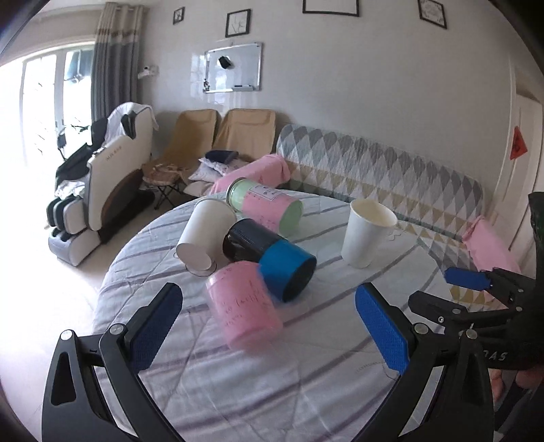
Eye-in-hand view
1. Tell me the distance from the viewpoint to pixel x=123, y=85. Report lengths in m. Digits only.
1.61
2. Tell me the distance from the viewpoint to pixel x=155, y=214. Report lengths in m. Digits only.
1.73
3. Tell me the distance from the viewpoint to pixel x=402, y=243. Report lengths in m. Digits only.
0.34
4. Tell me the distance from the viewpoint to pixel x=172, y=67. Report lengths in m. Digits only.
1.57
